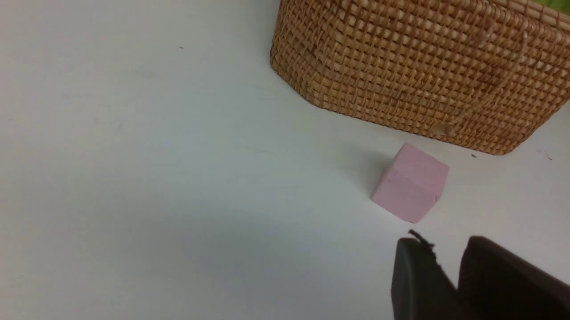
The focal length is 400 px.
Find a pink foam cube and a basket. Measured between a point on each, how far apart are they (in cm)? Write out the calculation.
Pink foam cube: pixel (408, 191), depth ≈ 25.6 cm
Basket: pixel (444, 69), depth ≈ 30.0 cm
Gap in the image plane ≈ 9.7 cm
Depth gap = 30.0 - 25.6 = 4.4 cm
Total distance = sqrt(gap in the image plane^2 + depth gap^2) = sqrt(9.7^2 + 4.4^2) = 10.7 cm
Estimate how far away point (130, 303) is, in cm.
18.3
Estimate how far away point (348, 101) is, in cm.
32.4
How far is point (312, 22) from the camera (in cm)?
29.5
